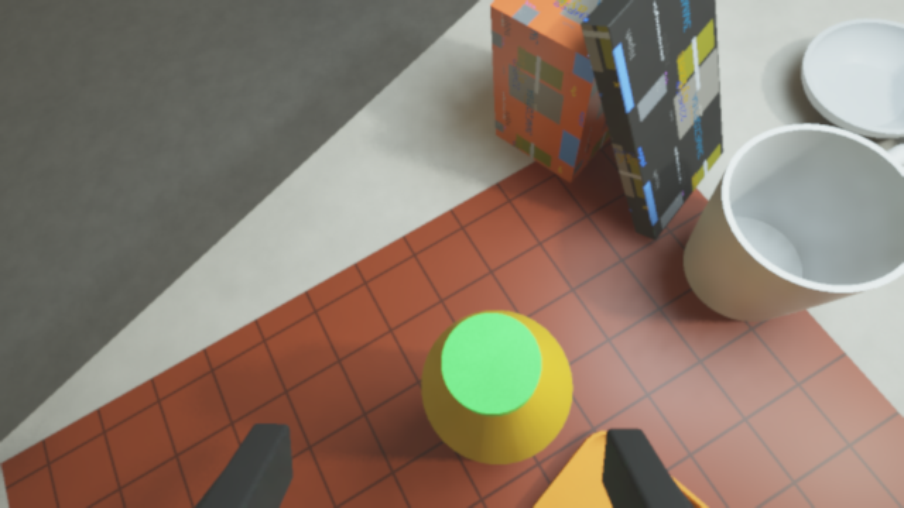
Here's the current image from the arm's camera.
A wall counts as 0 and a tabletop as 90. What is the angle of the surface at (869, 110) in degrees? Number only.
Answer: 90
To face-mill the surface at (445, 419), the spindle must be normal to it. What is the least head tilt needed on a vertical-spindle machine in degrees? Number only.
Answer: 64
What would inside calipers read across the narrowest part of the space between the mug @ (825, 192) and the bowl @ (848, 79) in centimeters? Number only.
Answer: 4
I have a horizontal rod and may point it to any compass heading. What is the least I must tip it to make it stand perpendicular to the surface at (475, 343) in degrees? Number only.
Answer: 90
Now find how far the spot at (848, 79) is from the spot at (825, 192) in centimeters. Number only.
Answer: 14
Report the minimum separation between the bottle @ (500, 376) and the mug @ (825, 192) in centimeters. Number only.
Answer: 10
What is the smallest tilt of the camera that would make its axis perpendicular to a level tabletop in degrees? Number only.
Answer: 22
